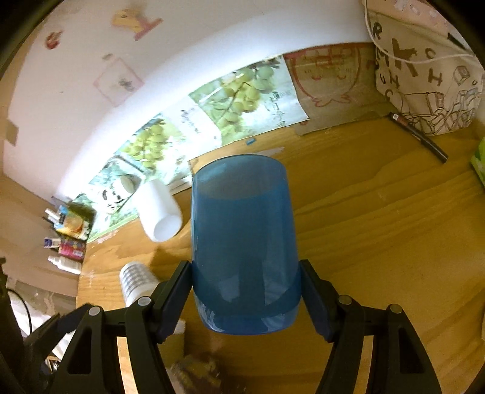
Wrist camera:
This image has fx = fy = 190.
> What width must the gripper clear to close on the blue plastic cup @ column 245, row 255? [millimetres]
About 59 millimetres.
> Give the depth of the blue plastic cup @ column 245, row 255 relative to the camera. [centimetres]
The depth is 9.1 centimetres.
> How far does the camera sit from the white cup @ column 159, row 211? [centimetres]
24.2 centimetres, roughly.
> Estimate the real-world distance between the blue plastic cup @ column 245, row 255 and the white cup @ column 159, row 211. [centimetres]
Best guess: 19.4 centimetres.
